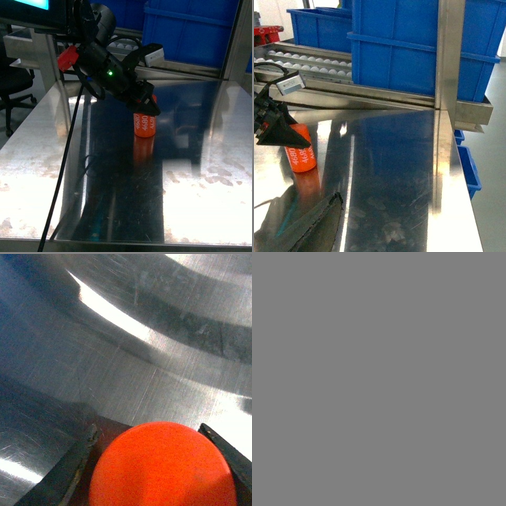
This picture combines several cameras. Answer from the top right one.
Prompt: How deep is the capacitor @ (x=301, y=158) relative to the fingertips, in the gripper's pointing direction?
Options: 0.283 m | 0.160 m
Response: 0.283 m

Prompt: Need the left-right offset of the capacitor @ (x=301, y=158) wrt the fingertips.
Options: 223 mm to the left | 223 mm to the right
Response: 223 mm to the left

